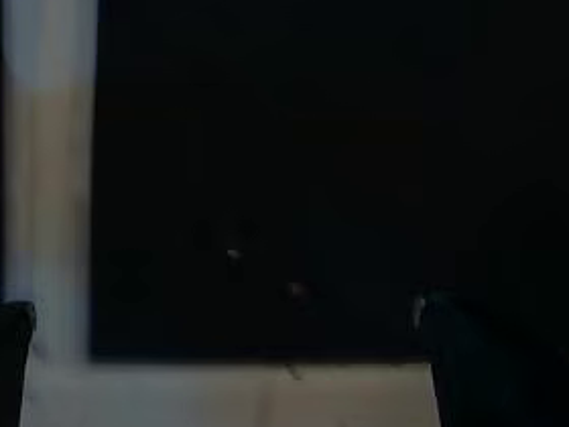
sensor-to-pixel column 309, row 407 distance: 82.4 centimetres
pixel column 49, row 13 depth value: 62.5 centimetres
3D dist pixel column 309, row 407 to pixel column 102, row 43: 40.9 centimetres
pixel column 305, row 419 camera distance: 83.0 centimetres
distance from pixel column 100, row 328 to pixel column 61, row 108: 20.8 centimetres
